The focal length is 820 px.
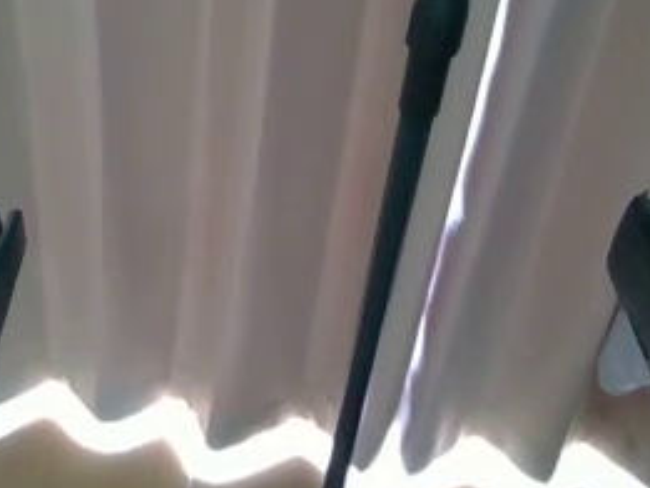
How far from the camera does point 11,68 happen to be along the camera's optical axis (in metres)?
0.87

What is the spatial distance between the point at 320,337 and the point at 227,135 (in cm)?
32.7

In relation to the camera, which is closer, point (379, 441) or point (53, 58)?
point (53, 58)

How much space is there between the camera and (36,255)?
40.55 inches

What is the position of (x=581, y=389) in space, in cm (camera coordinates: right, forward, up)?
(33.1, 108.1, -19.1)

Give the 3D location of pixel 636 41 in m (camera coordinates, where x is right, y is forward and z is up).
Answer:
(0.299, 0.817, 0.197)

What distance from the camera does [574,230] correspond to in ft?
3.13

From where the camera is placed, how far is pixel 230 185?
3.086 ft

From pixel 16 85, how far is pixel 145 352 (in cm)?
42.2

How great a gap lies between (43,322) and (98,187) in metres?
0.27

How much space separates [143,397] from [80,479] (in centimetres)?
14.9

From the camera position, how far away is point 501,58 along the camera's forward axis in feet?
2.72

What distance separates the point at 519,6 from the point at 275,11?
23.7 centimetres

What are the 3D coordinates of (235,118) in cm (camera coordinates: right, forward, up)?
(-10.1, 89.0, 13.8)

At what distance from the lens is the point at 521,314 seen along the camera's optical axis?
3.381 feet

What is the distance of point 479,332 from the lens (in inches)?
40.91

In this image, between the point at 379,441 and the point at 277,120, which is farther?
the point at 379,441

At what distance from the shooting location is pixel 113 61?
2.840ft

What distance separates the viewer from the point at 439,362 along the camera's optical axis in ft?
3.50

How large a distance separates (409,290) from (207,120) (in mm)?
322

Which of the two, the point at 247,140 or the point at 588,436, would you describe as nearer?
the point at 247,140
